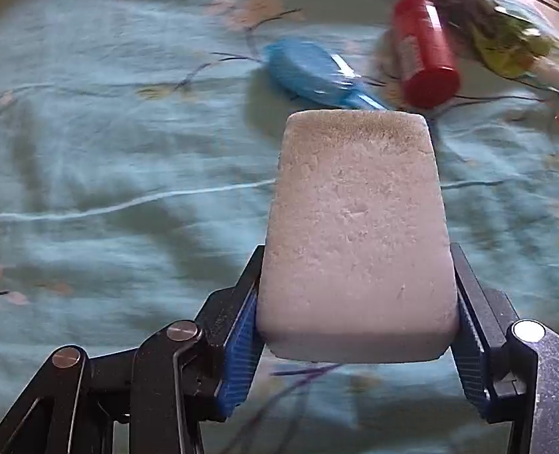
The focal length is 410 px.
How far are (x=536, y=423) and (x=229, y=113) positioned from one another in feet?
0.628

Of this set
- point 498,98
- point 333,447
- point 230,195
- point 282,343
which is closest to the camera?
point 282,343

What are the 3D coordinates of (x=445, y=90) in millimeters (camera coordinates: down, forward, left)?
(-76, 208, -93)

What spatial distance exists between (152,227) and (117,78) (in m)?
0.102

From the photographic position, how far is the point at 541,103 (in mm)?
228

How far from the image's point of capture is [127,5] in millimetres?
251

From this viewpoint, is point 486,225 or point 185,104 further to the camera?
point 185,104

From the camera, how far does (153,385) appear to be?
7.2 centimetres

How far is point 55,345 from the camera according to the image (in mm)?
142

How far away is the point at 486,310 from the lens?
84mm

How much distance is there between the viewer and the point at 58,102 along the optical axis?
0.665 feet

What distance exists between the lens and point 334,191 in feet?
0.369

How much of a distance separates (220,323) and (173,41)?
0.204 metres

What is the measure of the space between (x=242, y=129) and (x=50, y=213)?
10.5cm

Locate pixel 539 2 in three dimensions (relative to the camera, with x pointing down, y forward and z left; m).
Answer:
(-0.970, 1.349, -1.139)

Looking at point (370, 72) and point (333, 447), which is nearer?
point (333, 447)

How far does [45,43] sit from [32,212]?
0.134 m

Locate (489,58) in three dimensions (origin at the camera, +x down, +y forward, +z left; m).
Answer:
(-0.115, 0.242, -0.145)

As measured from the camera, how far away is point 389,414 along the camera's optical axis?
138mm

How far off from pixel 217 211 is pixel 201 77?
0.088 m

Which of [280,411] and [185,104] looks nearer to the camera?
[280,411]

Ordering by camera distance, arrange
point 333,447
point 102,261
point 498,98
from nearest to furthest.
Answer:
point 333,447
point 102,261
point 498,98

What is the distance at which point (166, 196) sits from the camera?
18.0cm
